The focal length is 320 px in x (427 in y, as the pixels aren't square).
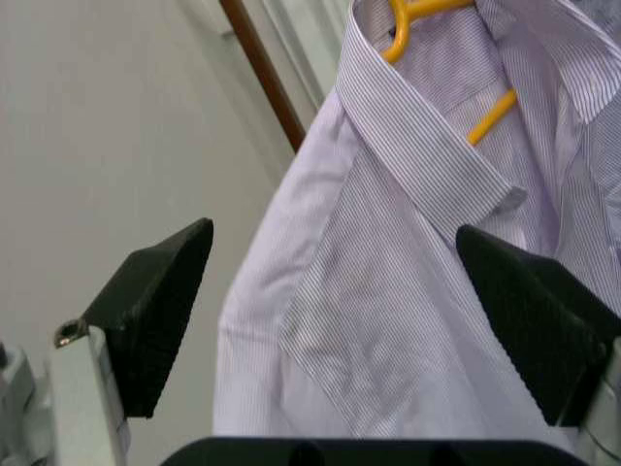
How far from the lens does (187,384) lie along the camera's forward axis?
52.1cm

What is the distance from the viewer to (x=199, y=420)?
1.725ft

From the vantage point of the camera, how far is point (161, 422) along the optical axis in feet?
1.556

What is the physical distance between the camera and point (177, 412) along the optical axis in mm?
496
